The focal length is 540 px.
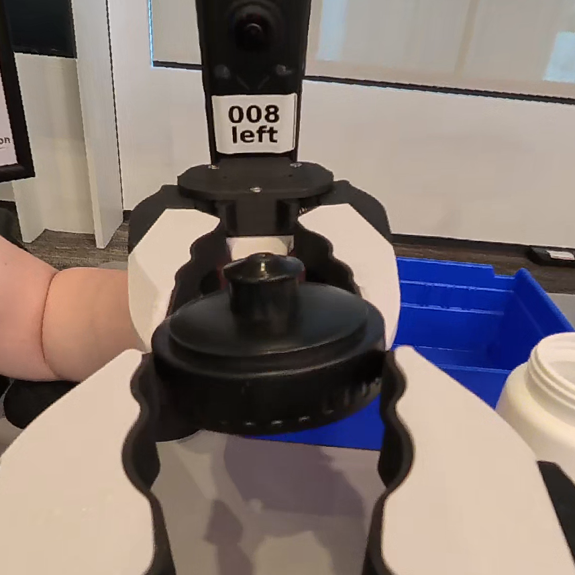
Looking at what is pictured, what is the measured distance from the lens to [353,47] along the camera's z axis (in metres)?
2.798

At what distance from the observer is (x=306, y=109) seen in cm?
284.4

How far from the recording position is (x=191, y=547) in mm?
352

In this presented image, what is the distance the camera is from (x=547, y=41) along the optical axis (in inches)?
110.49

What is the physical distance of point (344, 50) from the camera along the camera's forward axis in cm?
280.5

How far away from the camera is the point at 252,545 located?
357 mm

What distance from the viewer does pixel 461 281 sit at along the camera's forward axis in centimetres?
59.9

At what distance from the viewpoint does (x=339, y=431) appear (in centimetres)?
44.8

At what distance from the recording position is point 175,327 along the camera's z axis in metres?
0.134
